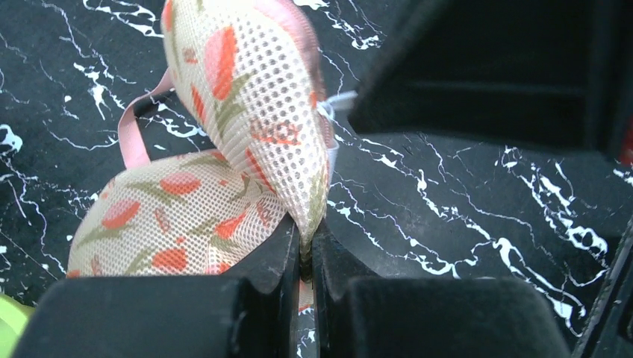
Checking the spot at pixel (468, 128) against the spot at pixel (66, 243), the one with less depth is the spot at pixel (468, 128).
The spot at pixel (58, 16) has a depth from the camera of thirty-one centimetres.
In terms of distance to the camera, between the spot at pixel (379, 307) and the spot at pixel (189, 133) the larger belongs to the spot at pixel (189, 133).
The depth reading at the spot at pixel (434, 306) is three centimetres.
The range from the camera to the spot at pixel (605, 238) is thirty-two centimetres.
